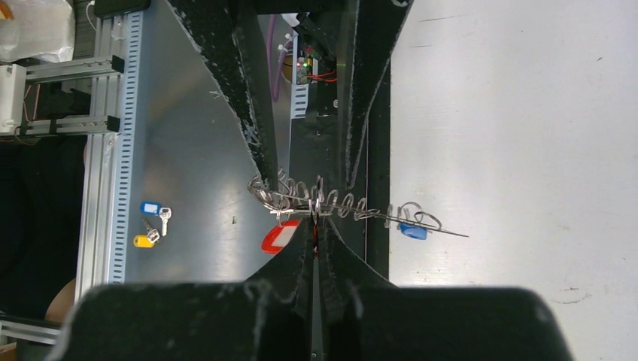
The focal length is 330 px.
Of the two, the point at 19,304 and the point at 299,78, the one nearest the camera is the point at 299,78.
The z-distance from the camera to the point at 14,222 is seventy-seven centimetres.
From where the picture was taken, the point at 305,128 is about fifty-three centimetres away.
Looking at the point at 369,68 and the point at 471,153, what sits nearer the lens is the point at 369,68.
